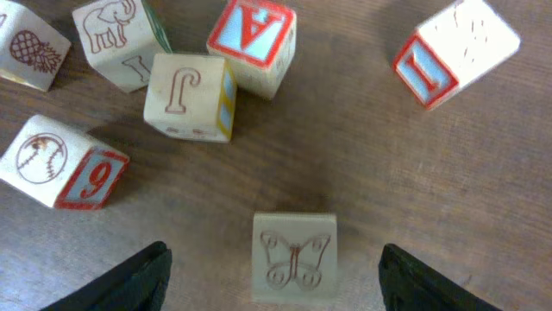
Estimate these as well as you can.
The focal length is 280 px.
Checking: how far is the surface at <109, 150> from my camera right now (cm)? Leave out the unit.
12.5
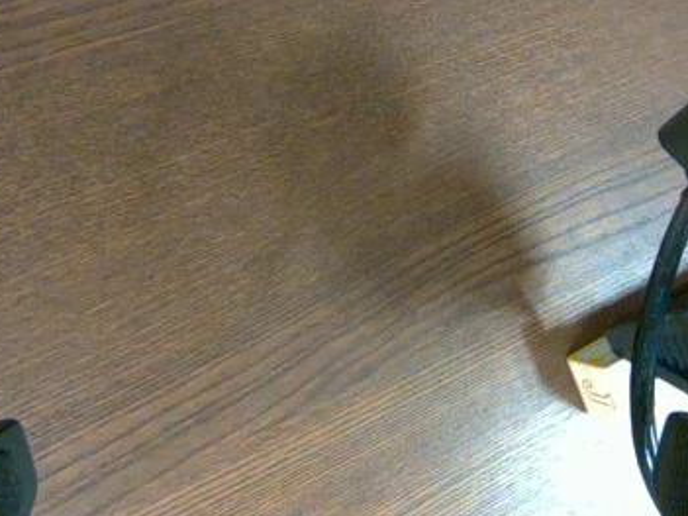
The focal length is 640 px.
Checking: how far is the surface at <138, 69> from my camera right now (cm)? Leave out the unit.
25.4
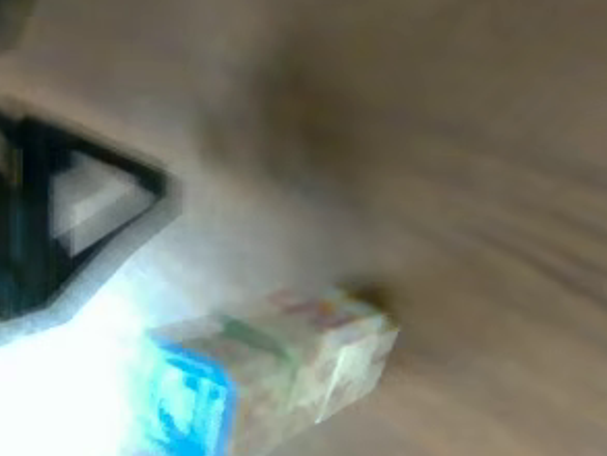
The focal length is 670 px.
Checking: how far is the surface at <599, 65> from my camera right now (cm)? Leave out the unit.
24.6
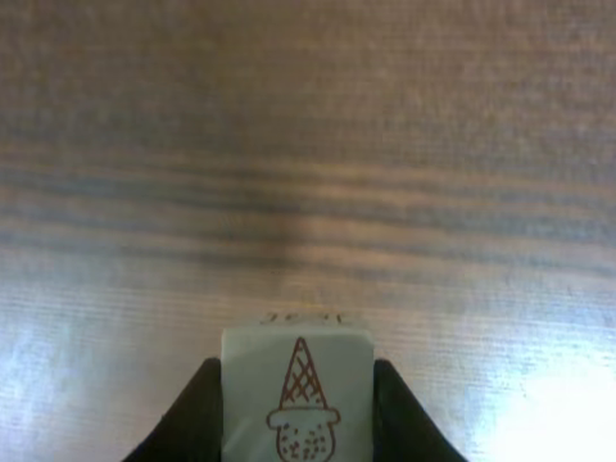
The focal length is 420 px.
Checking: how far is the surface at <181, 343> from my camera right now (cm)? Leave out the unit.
15.2
